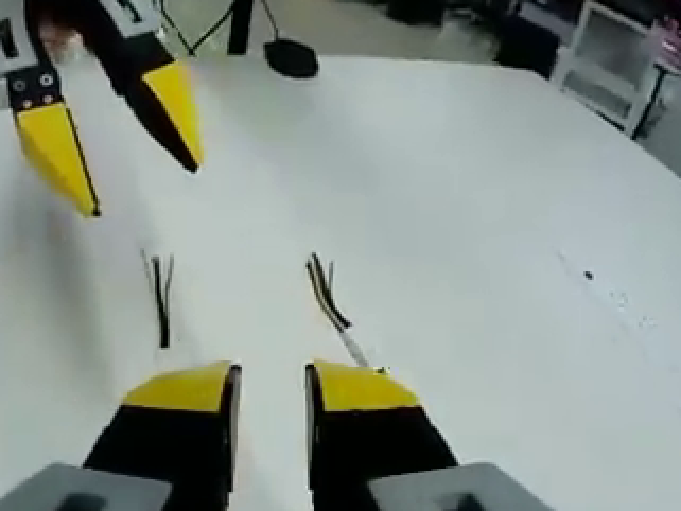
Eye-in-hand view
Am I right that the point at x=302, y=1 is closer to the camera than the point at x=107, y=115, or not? no
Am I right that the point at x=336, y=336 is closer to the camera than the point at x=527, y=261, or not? yes
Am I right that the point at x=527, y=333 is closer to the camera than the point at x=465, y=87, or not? yes
